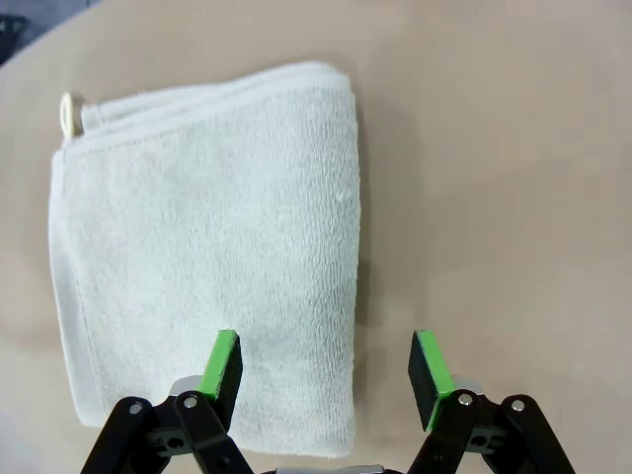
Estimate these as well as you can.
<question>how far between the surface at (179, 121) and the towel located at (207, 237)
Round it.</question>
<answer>around 6 cm</answer>
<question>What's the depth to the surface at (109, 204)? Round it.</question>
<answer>around 19 cm</answer>
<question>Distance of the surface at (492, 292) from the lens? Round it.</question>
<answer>around 16 cm</answer>
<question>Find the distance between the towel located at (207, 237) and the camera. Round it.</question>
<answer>around 17 cm</answer>
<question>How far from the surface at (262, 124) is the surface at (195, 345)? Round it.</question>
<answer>around 12 cm</answer>
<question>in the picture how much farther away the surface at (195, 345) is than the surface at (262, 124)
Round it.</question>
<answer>around 3 cm</answer>
